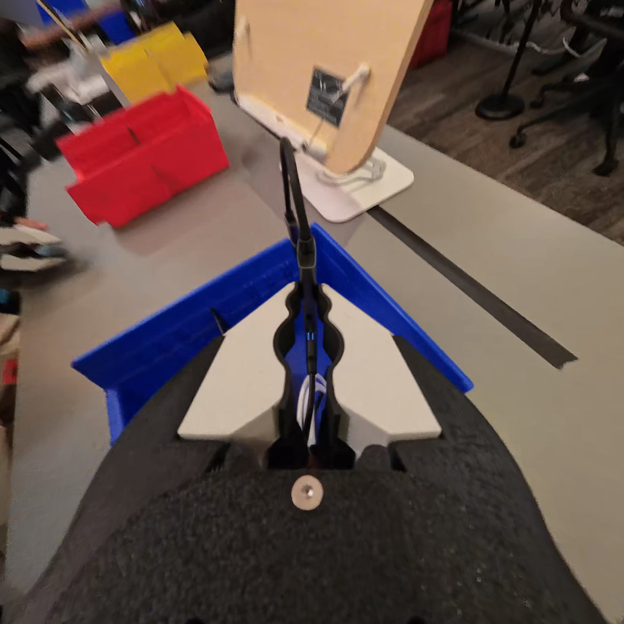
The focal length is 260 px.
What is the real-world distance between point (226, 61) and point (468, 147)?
1286 mm

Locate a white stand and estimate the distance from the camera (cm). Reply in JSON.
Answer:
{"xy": [357, 188], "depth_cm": 44.2}

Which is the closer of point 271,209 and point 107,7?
point 271,209

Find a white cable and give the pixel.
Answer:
(302, 404)

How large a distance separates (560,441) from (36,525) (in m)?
0.534

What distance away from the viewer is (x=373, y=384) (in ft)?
0.249

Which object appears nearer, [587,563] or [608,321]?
[587,563]

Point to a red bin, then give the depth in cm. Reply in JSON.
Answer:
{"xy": [145, 159], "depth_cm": 46.2}

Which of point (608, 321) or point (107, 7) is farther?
point (107, 7)

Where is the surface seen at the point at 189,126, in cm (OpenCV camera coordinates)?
(-21.8, -33.0, 46.7)

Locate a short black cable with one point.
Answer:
[297,202]

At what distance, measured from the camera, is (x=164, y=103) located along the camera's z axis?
58.1 cm

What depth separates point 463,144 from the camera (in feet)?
4.811

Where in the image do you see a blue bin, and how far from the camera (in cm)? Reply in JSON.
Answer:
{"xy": [188, 331], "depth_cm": 29.2}

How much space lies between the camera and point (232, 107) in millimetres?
698

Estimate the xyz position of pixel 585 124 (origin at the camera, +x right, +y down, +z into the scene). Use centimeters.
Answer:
(141.1, -96.6, 134.9)

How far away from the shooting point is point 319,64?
285 mm

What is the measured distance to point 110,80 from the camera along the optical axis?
1.093 m

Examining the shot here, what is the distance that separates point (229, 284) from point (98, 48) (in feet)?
6.619

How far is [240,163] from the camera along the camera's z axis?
558 millimetres

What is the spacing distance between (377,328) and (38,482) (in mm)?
444

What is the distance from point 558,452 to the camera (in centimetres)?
23.1
